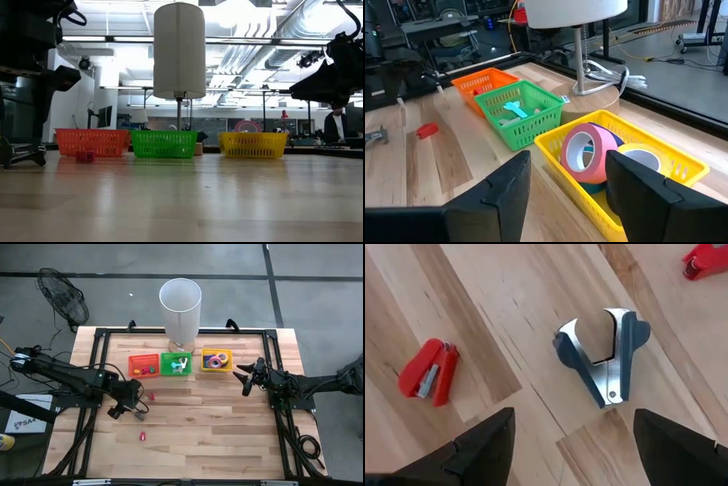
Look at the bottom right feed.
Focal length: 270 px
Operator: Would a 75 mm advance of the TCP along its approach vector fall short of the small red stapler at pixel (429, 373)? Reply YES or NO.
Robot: NO.
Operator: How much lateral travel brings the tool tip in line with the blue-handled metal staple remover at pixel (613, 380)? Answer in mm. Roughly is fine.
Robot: Right by 25 mm.
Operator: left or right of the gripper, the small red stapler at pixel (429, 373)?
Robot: Left.
